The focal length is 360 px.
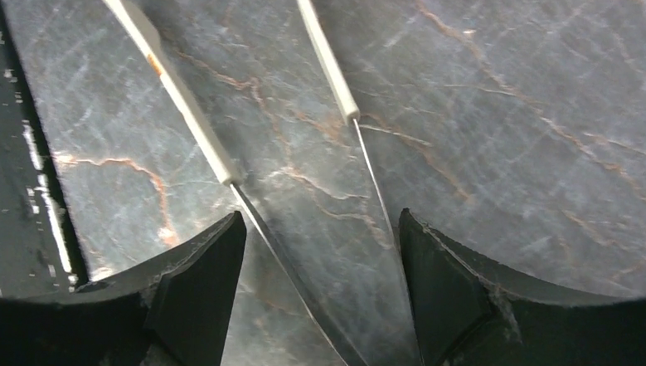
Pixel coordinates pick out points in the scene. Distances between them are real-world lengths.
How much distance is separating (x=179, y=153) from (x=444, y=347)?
0.142 metres

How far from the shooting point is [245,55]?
0.585ft

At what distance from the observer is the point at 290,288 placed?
0.157 meters

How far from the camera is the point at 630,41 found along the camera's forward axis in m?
0.152

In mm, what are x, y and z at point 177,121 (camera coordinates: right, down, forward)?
(-72, -31, 178)

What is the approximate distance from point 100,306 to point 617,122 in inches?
7.41

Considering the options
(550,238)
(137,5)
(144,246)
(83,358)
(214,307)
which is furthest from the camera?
(137,5)

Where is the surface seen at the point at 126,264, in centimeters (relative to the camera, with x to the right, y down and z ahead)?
(-9.3, 3.9, 17.0)

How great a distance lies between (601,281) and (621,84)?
0.083m

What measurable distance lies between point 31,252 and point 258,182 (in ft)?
0.397

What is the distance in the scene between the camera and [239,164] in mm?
170

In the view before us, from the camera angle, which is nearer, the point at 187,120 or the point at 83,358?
the point at 83,358

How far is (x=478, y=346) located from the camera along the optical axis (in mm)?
75

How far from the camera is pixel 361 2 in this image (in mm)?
174

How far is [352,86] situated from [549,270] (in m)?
0.114

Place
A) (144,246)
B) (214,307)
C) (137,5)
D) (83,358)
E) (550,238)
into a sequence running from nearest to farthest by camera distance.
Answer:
(83,358)
(214,307)
(550,238)
(144,246)
(137,5)

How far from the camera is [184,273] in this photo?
8.7cm

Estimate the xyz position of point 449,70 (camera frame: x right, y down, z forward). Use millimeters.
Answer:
(57, -51, 162)

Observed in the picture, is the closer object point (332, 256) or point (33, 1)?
point (332, 256)

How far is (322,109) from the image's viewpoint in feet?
0.551

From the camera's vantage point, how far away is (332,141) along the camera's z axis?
0.165 metres

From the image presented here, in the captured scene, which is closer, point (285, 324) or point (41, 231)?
point (285, 324)

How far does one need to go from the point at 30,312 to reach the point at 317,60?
152 mm
